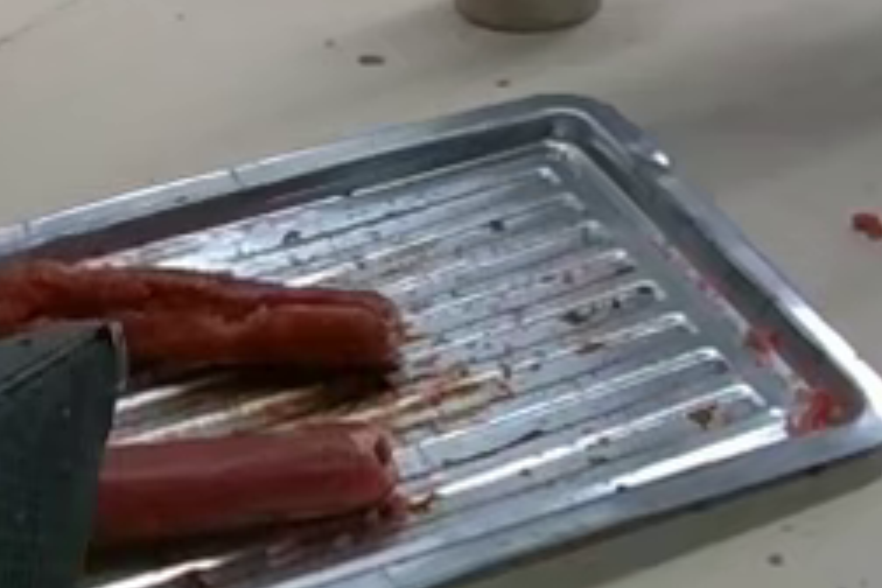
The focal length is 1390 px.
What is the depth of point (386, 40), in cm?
43.7
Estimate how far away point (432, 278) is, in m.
0.311
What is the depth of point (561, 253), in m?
0.317
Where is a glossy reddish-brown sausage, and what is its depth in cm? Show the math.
Pixel: (215, 484)
Endpoints: (238, 437), (247, 531)
Size in the image = sqrt((247 - 238)**2 + (531 - 437)**2) = 94 px
Physical size ~ 1.6 cm
Depth = focal length * physical size / size in the image = 1390 * 1.6 / 94 = 23.7 cm
